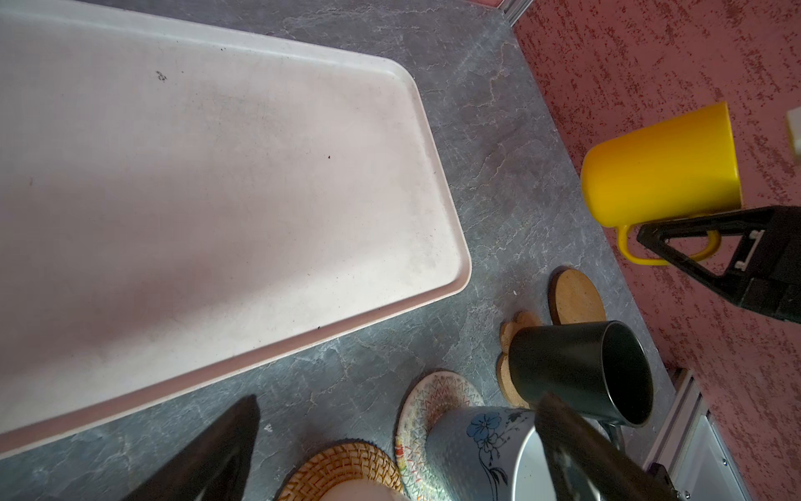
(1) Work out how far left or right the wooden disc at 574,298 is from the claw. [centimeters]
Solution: right by 25.0 centimeters
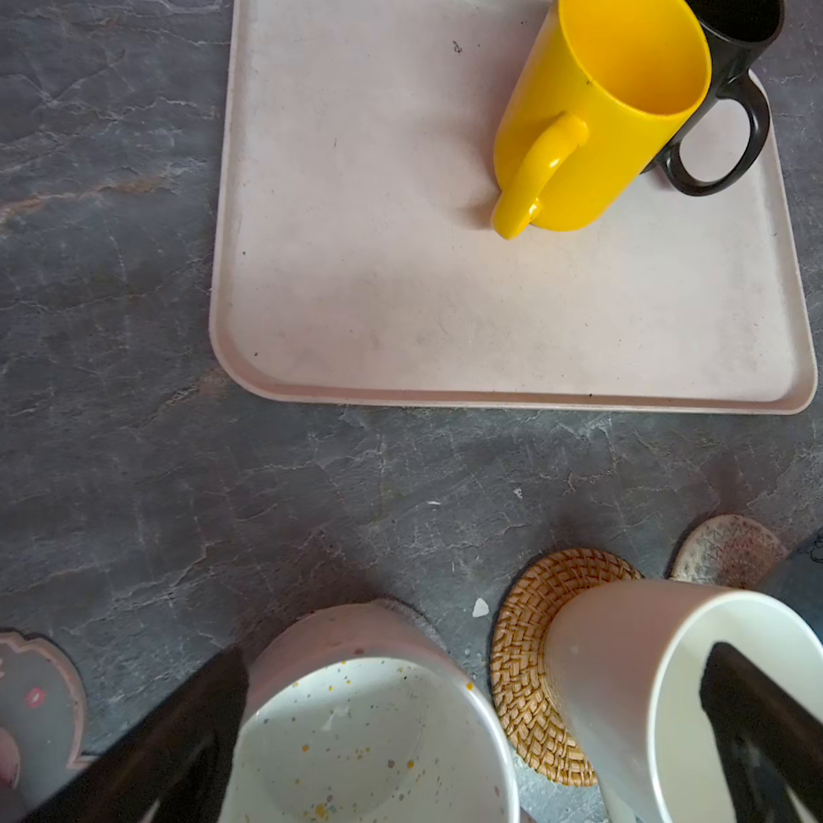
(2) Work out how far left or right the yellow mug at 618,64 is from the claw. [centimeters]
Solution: right by 8.3 centimeters
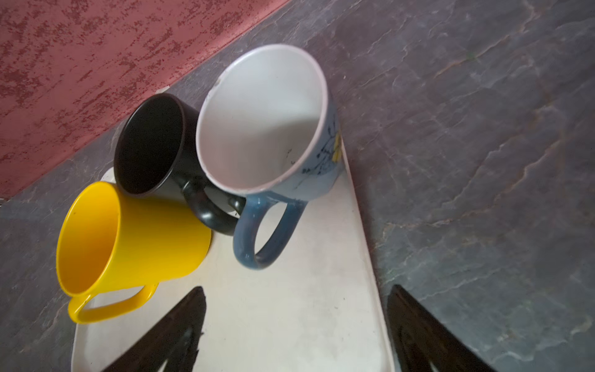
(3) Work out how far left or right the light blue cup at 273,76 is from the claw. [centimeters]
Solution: left by 1.1 centimeters
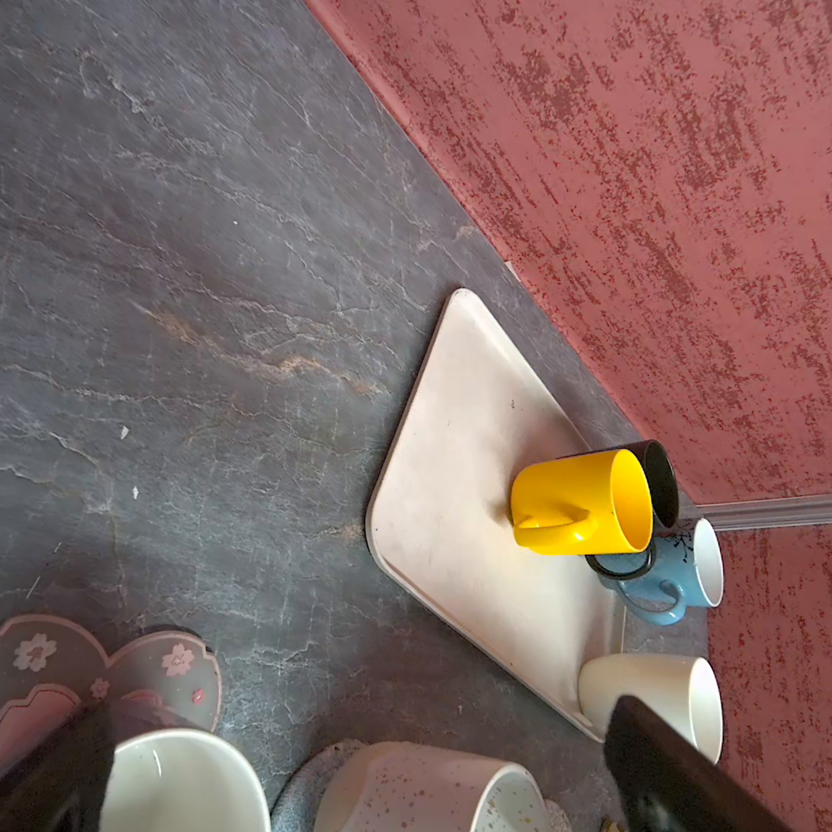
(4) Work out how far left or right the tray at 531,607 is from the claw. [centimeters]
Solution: right by 16.4 centimeters
